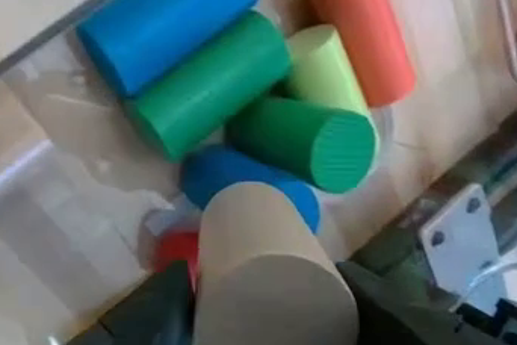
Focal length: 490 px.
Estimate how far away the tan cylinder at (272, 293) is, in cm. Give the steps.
True span ≈ 2.7 cm
Opposite edges: (199, 290), (354, 298)
Span in the image = √((354 − 199)² + (298 − 290)²) = 155 px
Depth = focal length × true span / span in the image = 490 × 2.7 / 155 = 8.5 cm
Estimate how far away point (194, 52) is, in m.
0.180
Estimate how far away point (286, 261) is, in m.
0.084
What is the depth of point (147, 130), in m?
0.183
